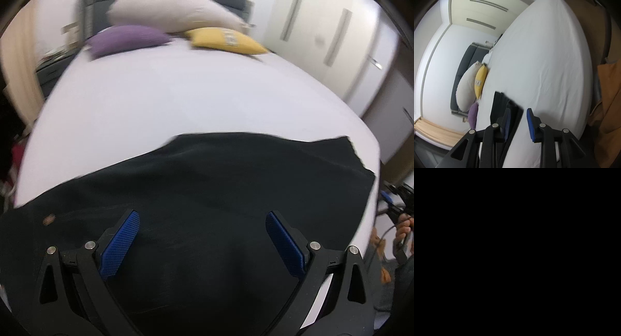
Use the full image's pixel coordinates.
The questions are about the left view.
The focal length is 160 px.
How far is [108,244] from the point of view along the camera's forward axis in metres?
0.069

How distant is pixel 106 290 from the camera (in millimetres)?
37

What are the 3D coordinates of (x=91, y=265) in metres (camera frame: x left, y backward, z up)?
(0.050, -0.048, -0.042)

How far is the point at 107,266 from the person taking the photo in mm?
58

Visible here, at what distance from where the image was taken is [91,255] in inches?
2.19

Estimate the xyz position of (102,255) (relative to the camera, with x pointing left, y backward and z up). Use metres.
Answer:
(0.051, -0.059, -0.042)

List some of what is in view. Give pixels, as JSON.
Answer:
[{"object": "white bed", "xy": [168, 98]}, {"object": "yellow pillow", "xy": [228, 40]}, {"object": "large off-white pillow", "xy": [170, 15]}, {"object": "purple pillow", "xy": [127, 40]}]

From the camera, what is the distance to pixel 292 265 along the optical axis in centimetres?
6.8

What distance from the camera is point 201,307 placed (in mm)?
97

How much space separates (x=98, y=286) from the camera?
37mm

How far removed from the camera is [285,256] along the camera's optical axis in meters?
0.080
